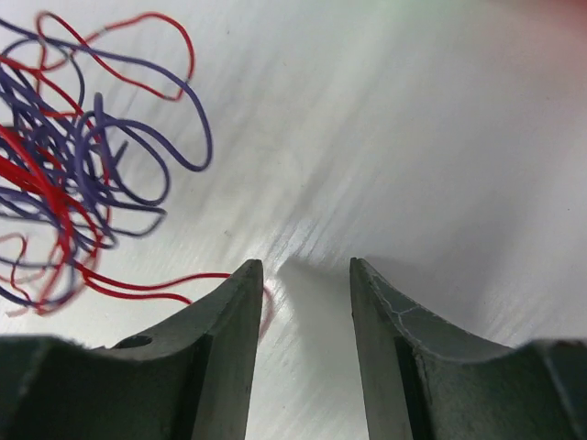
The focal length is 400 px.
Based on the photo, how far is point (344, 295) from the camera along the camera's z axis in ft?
0.50

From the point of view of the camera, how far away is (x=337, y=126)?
16.0 cm

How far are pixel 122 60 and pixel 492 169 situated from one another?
0.596 feet

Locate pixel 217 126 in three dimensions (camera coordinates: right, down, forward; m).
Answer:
(-0.034, -0.042, 0.180)

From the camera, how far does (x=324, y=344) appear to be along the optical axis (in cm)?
15.5

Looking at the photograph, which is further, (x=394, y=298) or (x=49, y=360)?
(x=394, y=298)

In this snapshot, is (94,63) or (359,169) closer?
(359,169)

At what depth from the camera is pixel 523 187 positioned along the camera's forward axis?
0.439 feet

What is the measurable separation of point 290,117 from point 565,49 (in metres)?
0.10

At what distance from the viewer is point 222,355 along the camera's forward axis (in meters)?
0.08

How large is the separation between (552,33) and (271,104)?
0.11m

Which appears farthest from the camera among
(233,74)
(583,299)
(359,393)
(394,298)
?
(233,74)

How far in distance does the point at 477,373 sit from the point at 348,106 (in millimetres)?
132

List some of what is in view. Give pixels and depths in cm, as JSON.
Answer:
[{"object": "table", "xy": [491, 166], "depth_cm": 13.8}]

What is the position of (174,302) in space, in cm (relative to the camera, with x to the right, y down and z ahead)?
(-5.4, 3.7, 18.2)

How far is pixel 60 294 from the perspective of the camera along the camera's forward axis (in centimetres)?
20.7

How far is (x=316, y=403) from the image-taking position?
0.15 m

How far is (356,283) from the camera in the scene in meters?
0.13
